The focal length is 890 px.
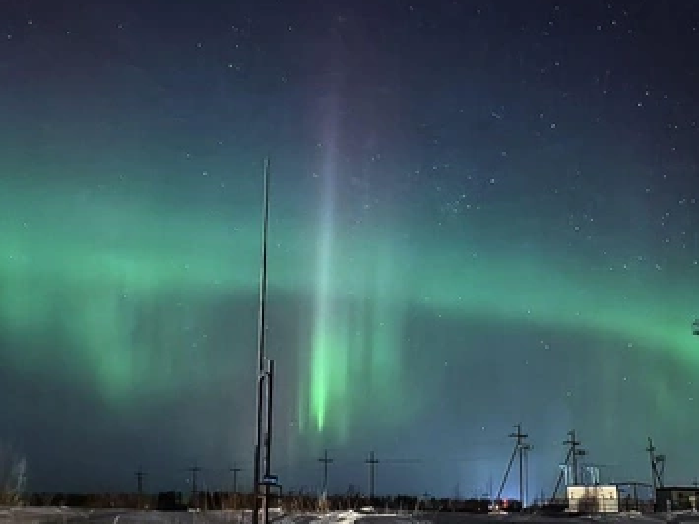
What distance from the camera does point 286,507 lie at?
40581 mm

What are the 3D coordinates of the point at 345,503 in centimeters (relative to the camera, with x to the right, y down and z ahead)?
(-25, 1442, 5266)

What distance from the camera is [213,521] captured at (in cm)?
2638

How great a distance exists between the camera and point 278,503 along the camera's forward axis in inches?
1687

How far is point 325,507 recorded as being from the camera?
1660 inches

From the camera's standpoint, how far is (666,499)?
76646 millimetres

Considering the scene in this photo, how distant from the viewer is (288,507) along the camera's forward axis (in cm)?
4061

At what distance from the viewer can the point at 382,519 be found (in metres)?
28.0

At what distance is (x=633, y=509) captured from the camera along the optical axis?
69.6m

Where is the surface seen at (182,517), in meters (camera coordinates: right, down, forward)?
(-5.16, 7.87, 27.11)

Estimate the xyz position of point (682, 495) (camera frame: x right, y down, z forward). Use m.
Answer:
(29.77, 20.99, 79.88)

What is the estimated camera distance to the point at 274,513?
107 ft
